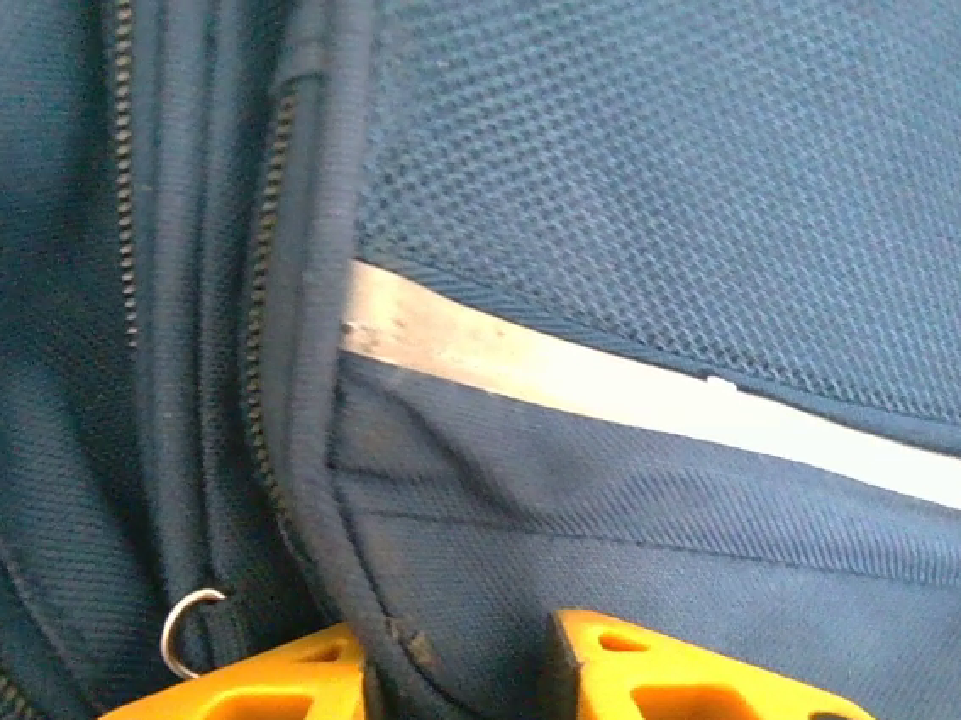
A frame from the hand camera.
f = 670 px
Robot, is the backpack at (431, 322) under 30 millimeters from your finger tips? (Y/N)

N

